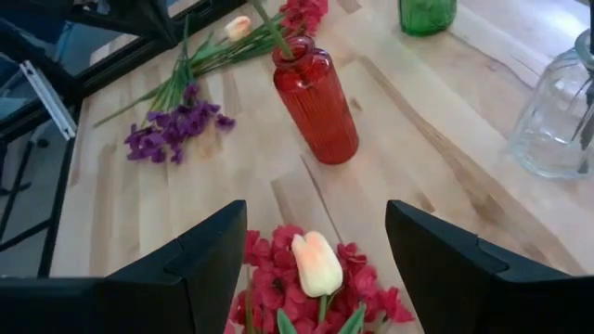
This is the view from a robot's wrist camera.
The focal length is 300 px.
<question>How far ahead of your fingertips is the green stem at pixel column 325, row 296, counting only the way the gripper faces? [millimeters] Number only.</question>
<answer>67</answer>
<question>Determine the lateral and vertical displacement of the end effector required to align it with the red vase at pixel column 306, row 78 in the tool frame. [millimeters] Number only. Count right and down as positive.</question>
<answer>[-3, -35]</answer>
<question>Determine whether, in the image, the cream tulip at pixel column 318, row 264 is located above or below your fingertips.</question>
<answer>below</answer>
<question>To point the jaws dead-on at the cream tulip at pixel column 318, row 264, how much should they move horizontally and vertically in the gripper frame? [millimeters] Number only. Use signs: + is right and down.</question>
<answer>[+5, +83]</answer>
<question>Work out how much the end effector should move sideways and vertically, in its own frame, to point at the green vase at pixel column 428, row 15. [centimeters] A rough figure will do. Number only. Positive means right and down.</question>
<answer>[+14, -9]</answer>
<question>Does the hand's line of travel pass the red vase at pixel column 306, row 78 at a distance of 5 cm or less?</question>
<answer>yep</answer>
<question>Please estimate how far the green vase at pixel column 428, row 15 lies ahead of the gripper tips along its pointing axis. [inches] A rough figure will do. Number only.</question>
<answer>11</answer>
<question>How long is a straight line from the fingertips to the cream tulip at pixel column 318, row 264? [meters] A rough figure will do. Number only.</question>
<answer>0.11</answer>
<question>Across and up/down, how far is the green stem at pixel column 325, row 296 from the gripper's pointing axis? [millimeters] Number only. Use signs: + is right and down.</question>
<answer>[+9, +104]</answer>
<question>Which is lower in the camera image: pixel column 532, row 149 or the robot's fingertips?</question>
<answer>the robot's fingertips</answer>
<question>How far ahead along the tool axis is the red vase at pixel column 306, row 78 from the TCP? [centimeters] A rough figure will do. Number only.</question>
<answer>15</answer>
